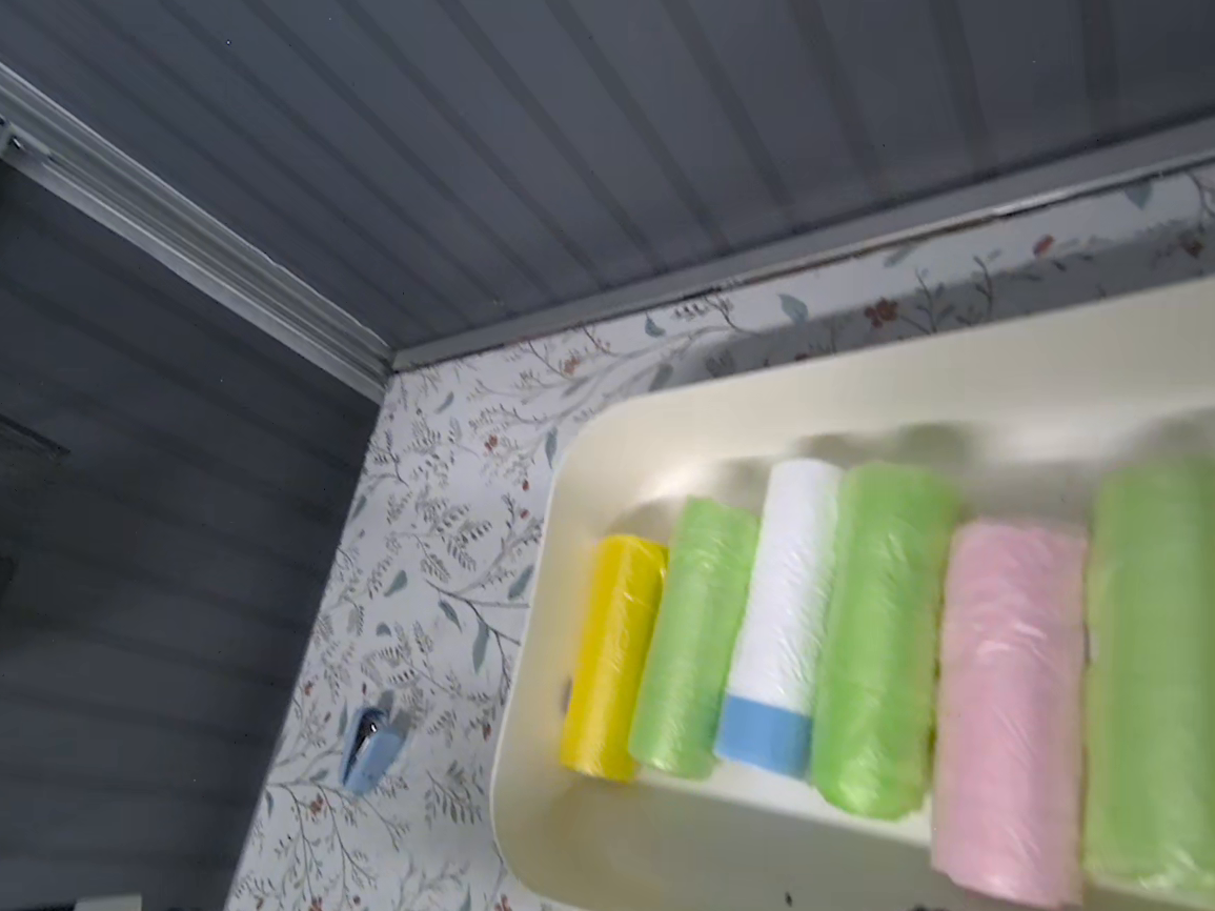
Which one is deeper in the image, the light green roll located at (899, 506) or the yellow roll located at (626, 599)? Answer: the yellow roll
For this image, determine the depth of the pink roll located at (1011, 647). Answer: 27.4 centimeters
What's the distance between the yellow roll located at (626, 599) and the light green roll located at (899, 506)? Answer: 15.2 centimeters
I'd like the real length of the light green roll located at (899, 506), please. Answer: 14.1 centimeters
